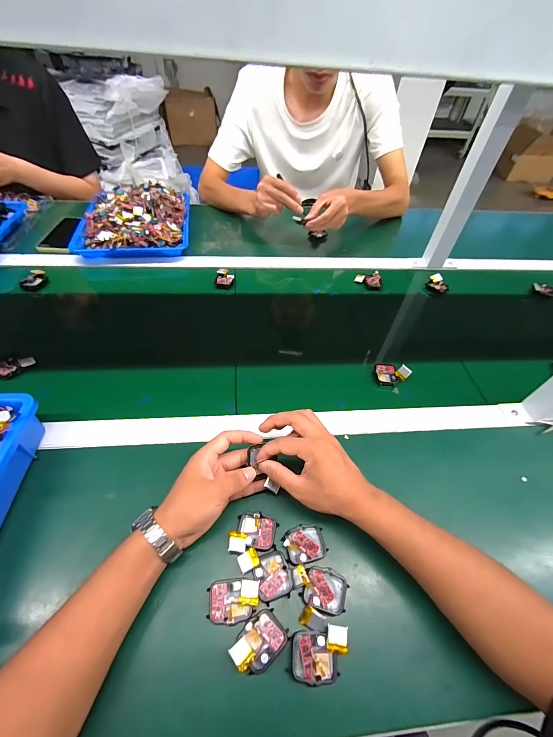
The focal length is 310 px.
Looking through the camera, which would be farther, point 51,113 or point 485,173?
point 51,113

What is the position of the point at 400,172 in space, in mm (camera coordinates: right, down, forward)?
(333, -516, 867)

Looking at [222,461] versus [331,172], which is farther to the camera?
[331,172]

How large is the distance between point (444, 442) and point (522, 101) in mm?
559

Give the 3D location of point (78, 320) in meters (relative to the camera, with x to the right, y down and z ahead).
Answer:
(-0.686, -0.155, 1.087)

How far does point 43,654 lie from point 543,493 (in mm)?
563

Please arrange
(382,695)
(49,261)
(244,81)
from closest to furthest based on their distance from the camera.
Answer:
(382,695) < (49,261) < (244,81)

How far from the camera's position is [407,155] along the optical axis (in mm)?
2234

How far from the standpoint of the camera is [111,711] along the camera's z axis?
24.0 cm

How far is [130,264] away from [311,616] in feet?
2.355

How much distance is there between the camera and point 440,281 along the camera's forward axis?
69.0 cm

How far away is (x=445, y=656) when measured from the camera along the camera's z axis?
0.909 feet

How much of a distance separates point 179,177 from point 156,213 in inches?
35.41

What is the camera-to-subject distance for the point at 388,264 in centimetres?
74.3

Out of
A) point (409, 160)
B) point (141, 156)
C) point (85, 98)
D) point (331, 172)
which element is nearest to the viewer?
point (331, 172)

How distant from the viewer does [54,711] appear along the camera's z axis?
0.210 meters

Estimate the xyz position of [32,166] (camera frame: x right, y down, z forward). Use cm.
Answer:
(-61.7, -50.0, 82.7)

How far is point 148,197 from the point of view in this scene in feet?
2.486

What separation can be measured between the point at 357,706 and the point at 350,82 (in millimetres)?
1129

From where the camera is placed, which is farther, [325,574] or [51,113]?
[51,113]

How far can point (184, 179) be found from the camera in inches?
58.72

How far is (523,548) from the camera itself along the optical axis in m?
0.348

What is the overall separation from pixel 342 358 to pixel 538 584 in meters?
0.887
